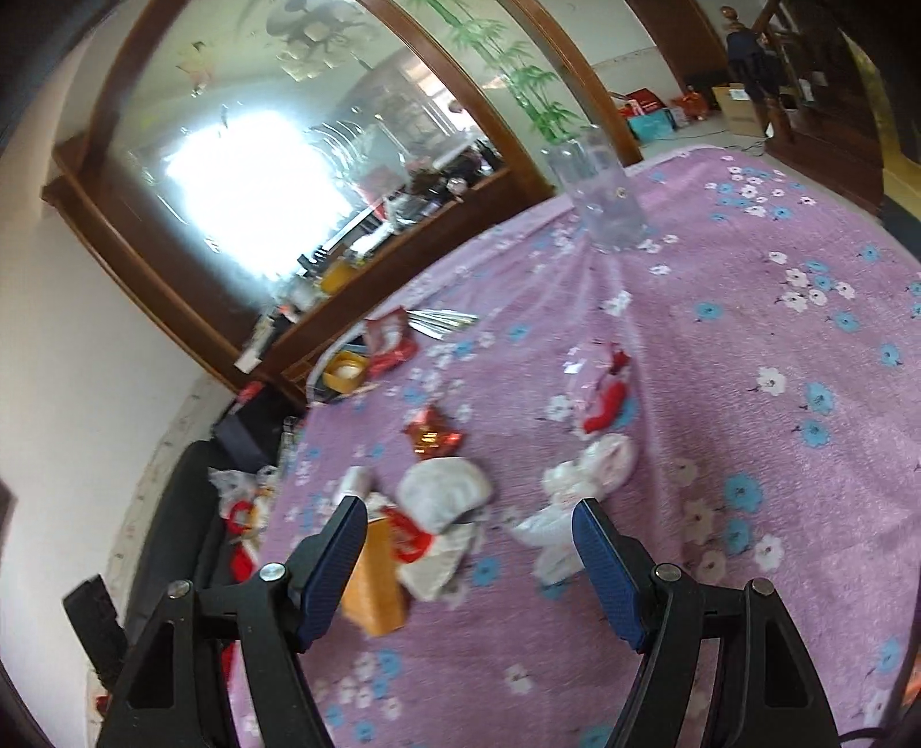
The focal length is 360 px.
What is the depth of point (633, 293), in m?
0.315
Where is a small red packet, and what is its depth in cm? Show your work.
Location: (388, 336)
Endpoints: (368, 348), (412, 334)
Span in the image = sqrt((412 - 368)**2 + (348 - 334)**2) = 46 px
Physical span ~ 7.7 cm
Depth = focal length * physical span / span in the image = 360 * 7.7 / 46 = 60.3 cm
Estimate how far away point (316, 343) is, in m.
1.066
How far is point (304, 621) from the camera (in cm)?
6.3
